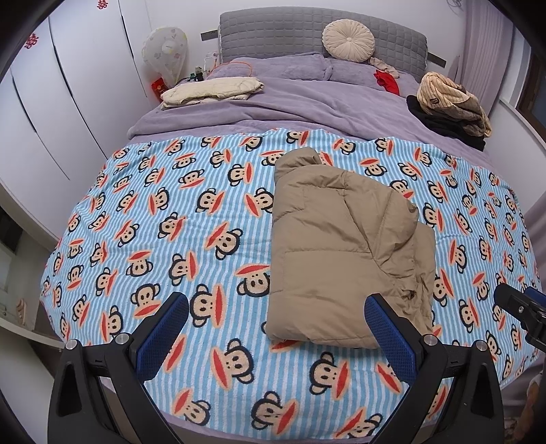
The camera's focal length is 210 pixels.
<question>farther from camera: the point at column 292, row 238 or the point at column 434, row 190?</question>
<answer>the point at column 434, row 190</answer>
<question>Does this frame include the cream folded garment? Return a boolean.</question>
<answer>true</answer>
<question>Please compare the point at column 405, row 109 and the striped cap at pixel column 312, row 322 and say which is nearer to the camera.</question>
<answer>I don't see the striped cap anywhere in the frame.</answer>
